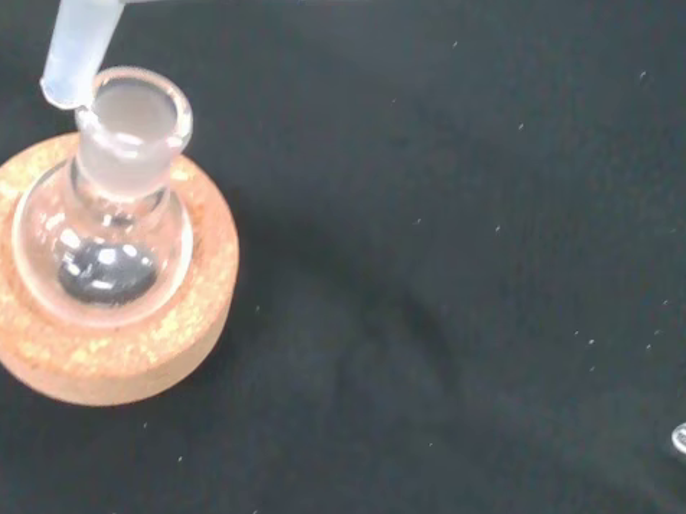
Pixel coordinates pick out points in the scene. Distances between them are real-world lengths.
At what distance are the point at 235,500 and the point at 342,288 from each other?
7.8cm

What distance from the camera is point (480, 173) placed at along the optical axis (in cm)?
32.5

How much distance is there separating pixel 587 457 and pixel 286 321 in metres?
0.107

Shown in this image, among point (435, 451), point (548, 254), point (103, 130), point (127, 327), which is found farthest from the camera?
point (548, 254)

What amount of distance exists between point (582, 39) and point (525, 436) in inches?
6.64

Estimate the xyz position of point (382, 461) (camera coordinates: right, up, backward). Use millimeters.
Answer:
(12, -64, -273)

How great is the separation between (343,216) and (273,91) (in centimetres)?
5.5

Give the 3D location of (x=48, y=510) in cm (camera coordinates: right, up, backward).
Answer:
(-8.3, -7.2, -24.6)

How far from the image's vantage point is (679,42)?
1.225ft

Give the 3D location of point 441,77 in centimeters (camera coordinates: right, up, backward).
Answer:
(3.7, 6.9, -34.0)

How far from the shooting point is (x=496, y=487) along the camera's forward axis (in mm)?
277

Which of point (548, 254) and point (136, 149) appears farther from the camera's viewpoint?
point (548, 254)

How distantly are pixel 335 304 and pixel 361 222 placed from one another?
33 mm

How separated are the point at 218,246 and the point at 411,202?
0.082m

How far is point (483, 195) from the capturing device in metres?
0.322

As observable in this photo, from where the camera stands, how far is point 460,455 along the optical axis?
27.9 cm

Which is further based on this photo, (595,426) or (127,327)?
(595,426)

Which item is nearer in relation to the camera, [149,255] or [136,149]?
[136,149]

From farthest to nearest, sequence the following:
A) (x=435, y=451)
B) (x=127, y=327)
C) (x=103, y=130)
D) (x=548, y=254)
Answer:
(x=548, y=254) > (x=435, y=451) > (x=127, y=327) > (x=103, y=130)

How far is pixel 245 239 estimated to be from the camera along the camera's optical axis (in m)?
0.294

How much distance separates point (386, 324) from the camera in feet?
0.959

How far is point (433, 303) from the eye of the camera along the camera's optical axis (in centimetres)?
29.9

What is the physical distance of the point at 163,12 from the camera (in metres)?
0.324
